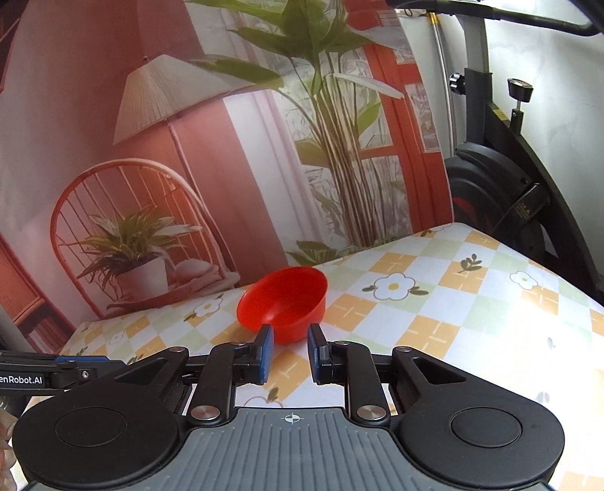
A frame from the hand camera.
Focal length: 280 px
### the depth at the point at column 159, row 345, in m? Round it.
0.42 metres or so.

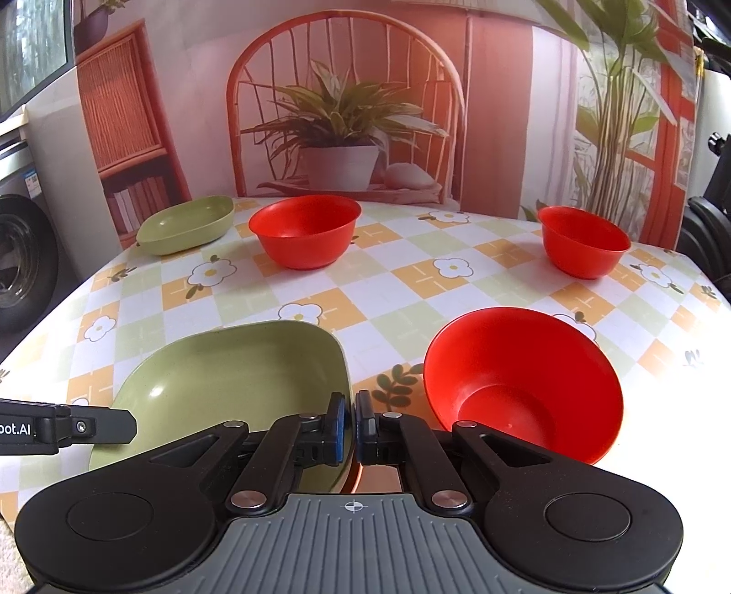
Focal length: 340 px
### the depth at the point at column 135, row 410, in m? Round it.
0.16 metres or so.

